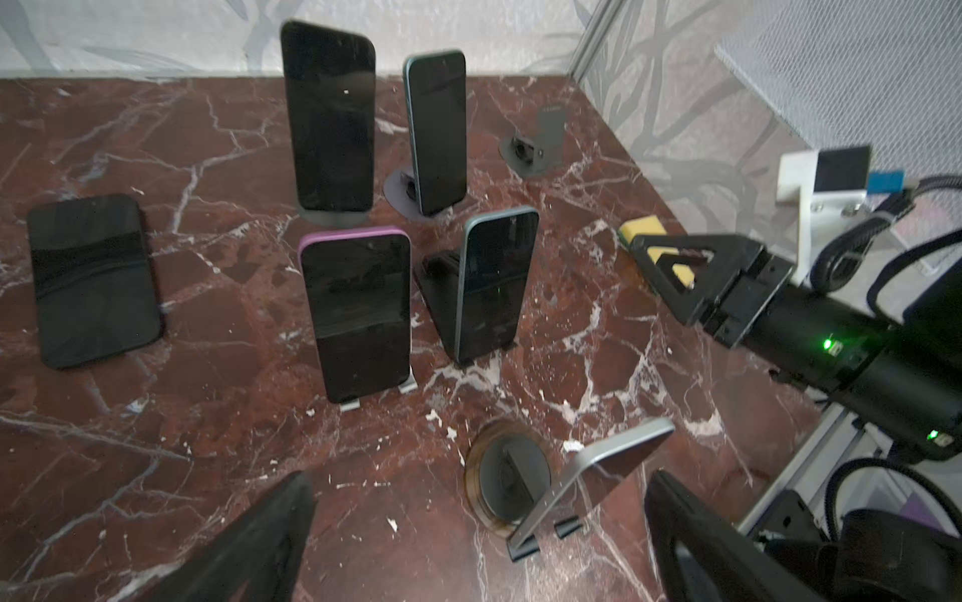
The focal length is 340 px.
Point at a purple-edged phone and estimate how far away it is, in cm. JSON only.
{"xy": [355, 264], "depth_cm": 22.4}
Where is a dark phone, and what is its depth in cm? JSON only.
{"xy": [328, 57], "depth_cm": 27.6}
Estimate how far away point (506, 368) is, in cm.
37.3
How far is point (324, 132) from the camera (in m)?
0.305
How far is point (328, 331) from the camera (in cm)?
24.1
